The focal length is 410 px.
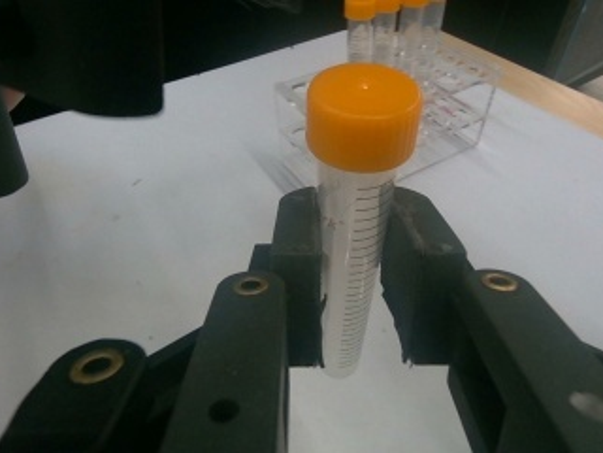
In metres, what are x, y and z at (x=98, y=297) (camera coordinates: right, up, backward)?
(-0.129, -0.045, -0.267)

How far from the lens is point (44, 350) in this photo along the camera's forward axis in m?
0.244

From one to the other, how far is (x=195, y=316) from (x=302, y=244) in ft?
0.644

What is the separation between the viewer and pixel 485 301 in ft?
0.213

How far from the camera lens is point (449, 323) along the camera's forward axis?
78mm

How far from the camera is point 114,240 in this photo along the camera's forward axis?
300 mm

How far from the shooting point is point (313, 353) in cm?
7.9

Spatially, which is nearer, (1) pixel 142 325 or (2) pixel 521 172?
(1) pixel 142 325

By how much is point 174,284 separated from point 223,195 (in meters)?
0.087

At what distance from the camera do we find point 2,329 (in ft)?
0.835

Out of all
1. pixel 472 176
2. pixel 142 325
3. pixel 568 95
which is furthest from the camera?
pixel 568 95

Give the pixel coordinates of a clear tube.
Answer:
(357, 246)

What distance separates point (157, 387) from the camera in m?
0.062

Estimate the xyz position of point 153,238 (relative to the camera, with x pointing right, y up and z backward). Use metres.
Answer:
(-0.106, -0.009, -0.300)

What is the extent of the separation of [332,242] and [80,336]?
0.727 ft

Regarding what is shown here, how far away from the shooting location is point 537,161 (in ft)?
1.104

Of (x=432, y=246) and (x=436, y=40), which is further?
(x=436, y=40)

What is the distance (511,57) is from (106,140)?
1.415 meters
